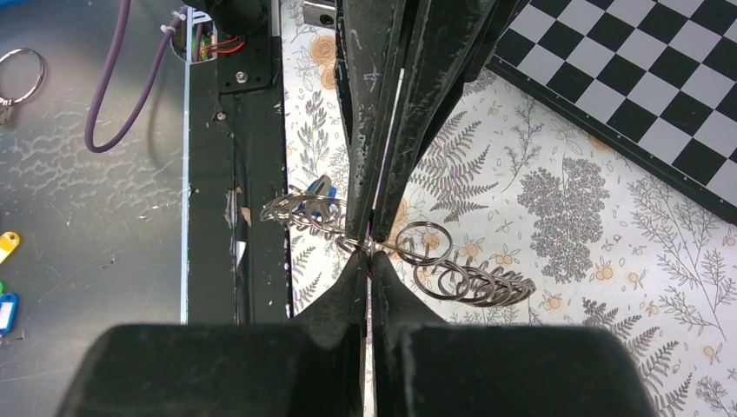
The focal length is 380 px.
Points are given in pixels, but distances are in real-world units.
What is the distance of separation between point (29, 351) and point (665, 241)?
2.347 feet

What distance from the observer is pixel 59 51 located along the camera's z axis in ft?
1.701

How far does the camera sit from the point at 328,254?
0.414m

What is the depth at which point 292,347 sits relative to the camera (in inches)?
1.28

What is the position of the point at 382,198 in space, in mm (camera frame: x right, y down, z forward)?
(3, -5, 121)

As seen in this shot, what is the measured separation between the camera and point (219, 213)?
0.438m

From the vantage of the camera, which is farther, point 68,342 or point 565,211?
point 68,342

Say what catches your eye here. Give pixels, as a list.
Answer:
- keyring (474, 287)

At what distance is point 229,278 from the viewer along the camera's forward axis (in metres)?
0.422

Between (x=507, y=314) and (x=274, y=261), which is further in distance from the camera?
(x=274, y=261)

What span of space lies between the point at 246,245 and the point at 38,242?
280mm

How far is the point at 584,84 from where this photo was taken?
0.387 meters

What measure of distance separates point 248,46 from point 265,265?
0.898ft

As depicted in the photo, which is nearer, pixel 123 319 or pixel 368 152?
pixel 368 152

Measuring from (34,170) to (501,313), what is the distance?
1.987 feet

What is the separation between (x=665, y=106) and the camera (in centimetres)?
37.1

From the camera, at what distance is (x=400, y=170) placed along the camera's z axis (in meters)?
0.116

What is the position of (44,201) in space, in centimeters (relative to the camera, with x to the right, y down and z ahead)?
(-42.1, -1.5, 47.8)
